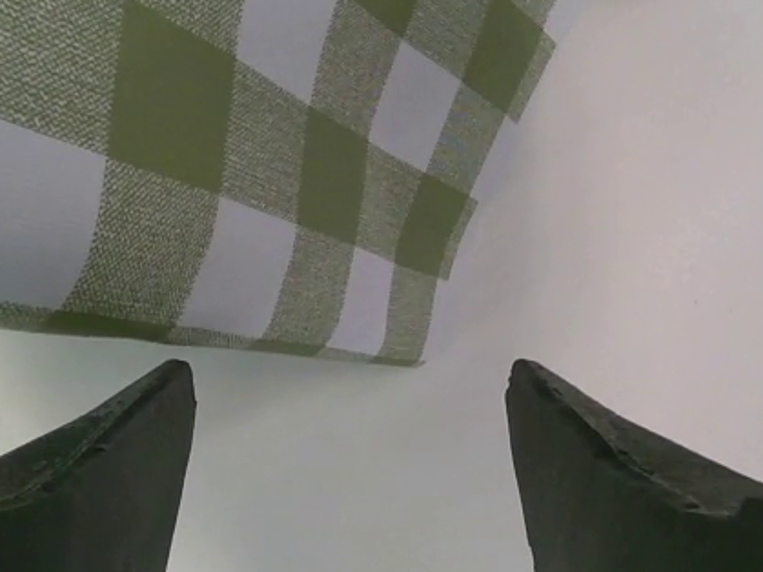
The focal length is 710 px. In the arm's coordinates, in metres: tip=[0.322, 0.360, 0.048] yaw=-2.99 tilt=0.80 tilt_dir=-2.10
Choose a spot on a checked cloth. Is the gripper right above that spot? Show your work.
Checked cloth: pixel (172, 99)
Going straight down, the gripper lands at: (306, 345)
Offset right in the picture ≈ -0.033 m
Offset up in the picture ≈ 0.056 m
Picture right, in the arm's axes = (cos(yaw), sin(yaw)) = (cos(-2.99), sin(-2.99)) = (-0.989, -0.151)
Picture up, in the arm's axes = (-sin(yaw), cos(yaw)) = (0.151, -0.989)
Move = offset right * picture right + offset up * picture up = -0.033 * (-0.989, -0.151) + 0.056 * (0.151, -0.989) = (0.041, -0.050) m
Goal = tip + move = (0.322, 0.360) + (0.041, -0.050) = (0.363, 0.310) m
Length of the move = sqrt(0.041^2 + (-0.050)^2) = 0.065 m
Lined up (within 0.02 m)? 0.065 >= 0.02, so no
